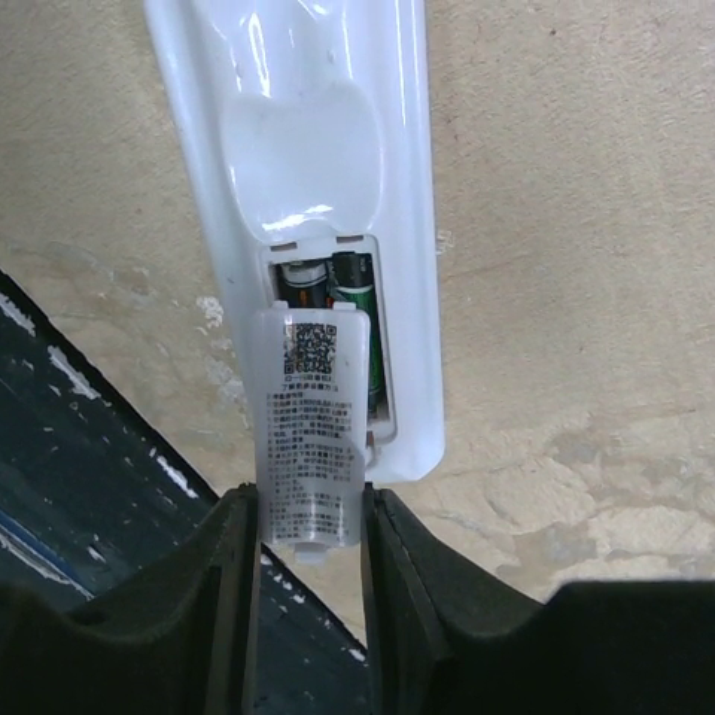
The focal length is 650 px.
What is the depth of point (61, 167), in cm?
14.4
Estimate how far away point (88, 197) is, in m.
0.148
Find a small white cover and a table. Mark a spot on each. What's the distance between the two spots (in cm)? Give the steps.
Small white cover: pixel (312, 416), depth ~ 13.4 cm
Table: pixel (647, 298), depth ~ 16.0 cm
Difference across the image ~ 8.7 cm
Depth difference = 16.0 - 13.4 = 2.6 cm
Straight-line distance = sqrt(difference across the image**2 + depth difference**2) = sqrt(8.7**2 + 2.6**2) = 9.1 cm
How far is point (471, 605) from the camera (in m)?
0.071
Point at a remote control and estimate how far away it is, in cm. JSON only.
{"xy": [304, 90], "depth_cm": 11.4}
